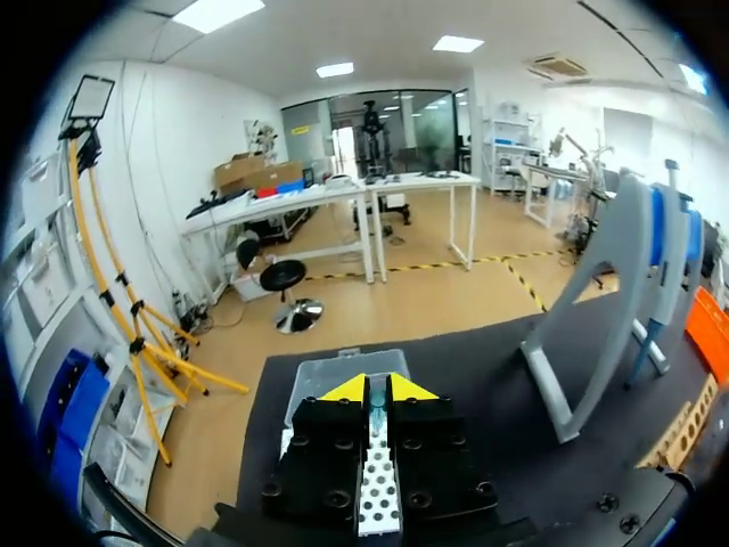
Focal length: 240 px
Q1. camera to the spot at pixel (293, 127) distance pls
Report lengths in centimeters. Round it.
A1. 444 centimeters

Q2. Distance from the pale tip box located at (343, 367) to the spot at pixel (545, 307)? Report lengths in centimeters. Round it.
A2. 167 centimeters

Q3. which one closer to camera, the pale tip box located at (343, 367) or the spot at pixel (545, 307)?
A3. the pale tip box located at (343, 367)

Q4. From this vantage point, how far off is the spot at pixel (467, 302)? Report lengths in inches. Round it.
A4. 62 inches

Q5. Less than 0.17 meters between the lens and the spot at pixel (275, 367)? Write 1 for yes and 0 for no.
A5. 0

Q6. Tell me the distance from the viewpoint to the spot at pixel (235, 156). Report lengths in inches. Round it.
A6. 97 inches

